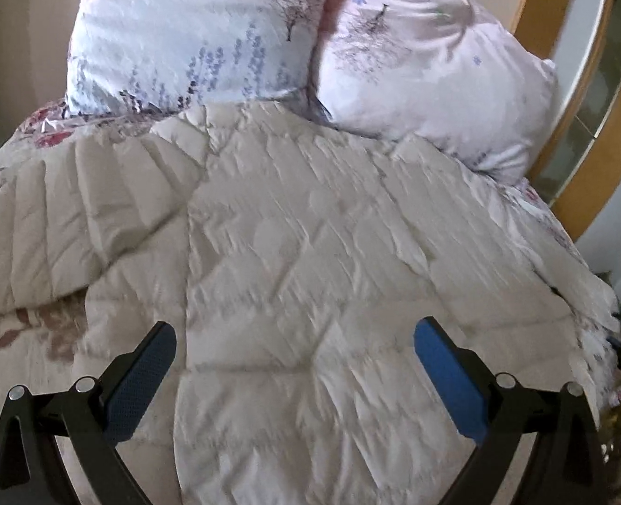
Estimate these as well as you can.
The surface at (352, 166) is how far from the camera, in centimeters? 33.1 cm
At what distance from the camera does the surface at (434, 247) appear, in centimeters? 27.4 cm
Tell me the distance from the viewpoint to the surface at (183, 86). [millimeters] 311 mm
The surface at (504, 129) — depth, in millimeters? 399 mm
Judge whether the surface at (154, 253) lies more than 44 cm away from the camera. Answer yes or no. no
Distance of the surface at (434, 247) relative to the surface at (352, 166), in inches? 5.4 in
